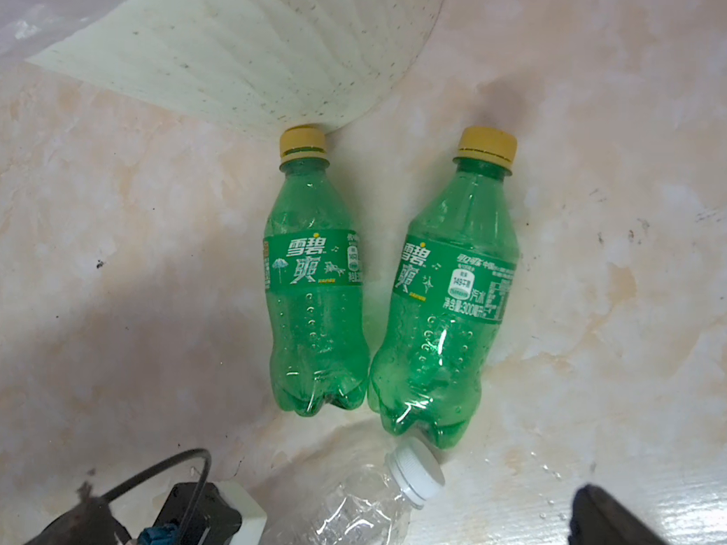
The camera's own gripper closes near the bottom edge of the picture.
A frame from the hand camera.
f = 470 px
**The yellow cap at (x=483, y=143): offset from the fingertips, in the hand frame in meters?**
right by 0.078 m / up by 0.022 m / forward by 0.182 m

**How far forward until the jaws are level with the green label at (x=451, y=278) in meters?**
0.141 m

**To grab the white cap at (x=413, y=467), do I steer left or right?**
right

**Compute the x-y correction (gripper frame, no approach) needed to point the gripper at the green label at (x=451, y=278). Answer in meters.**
right by 0.058 m / down by 0.031 m

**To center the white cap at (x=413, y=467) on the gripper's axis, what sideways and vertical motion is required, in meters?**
right by 0.043 m / down by 0.133 m

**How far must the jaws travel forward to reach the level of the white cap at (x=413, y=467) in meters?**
0.121 m

